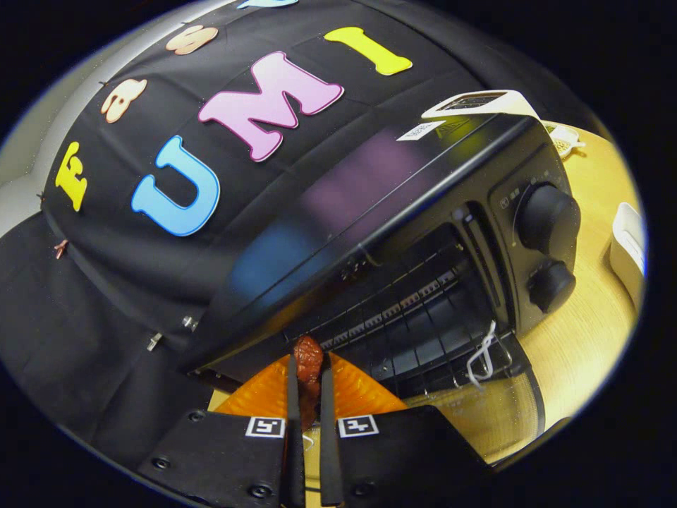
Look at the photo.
<question>Is the surface at column 371, row 420 or the surface at column 249, row 231 the nearer one?</question>
<answer>The surface at column 371, row 420</answer>
<question>Is the surface at column 155, row 267 or the surface at column 289, row 411 the nearer one?</question>
<answer>The surface at column 289, row 411</answer>
<question>Is the surface at column 367, row 414 or the surface at column 277, row 127 the nearer one?</question>
<answer>The surface at column 367, row 414</answer>
<question>Where along the depth axis is the surface at column 199, row 198, counting from the camera? A rough figure will do.</question>
<answer>Around 62 centimetres</answer>
<question>Tell me the distance between the surface at column 371, row 420 and the surface at column 249, row 231. A rough figure will do.</question>
<answer>Around 71 centimetres</answer>
<question>Please estimate how far the surface at column 155, row 267 lies from the surface at column 277, row 127. A rough figure will do.</question>
<answer>Around 74 centimetres</answer>
